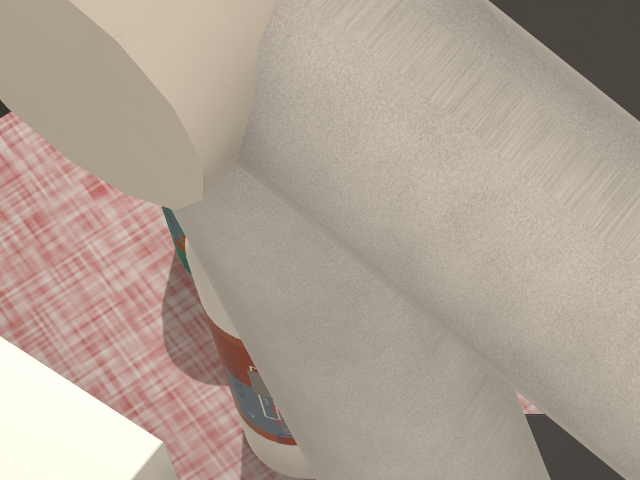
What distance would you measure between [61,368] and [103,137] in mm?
644

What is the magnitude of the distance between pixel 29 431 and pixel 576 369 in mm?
637

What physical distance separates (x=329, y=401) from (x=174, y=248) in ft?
1.801

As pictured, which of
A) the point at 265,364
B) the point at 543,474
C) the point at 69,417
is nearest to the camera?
the point at 265,364

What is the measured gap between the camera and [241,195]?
741mm

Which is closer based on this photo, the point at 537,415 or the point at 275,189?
the point at 275,189

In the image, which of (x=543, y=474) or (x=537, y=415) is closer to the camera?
(x=543, y=474)

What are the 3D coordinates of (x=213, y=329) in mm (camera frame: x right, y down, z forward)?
(-52, 44, 1179)

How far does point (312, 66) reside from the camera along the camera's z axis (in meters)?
0.670

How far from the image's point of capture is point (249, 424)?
1.256 metres

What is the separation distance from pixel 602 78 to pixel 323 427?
143.6cm

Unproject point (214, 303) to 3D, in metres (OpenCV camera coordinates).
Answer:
(-0.050, 0.030, 1.142)

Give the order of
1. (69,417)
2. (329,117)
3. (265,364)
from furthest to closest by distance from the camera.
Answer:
(69,417) → (265,364) → (329,117)

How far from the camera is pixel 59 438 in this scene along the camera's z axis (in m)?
1.261

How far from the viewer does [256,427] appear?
125.0 centimetres

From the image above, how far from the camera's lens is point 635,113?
87.35 inches

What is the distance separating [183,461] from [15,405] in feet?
0.316

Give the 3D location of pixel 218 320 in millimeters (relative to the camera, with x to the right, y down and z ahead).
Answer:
(-49, 39, 1158)

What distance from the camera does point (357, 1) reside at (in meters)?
0.672

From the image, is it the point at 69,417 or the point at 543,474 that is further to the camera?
the point at 69,417

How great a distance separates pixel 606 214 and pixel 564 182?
15 mm

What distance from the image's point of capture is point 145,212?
1.385m

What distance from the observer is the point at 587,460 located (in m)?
1.261
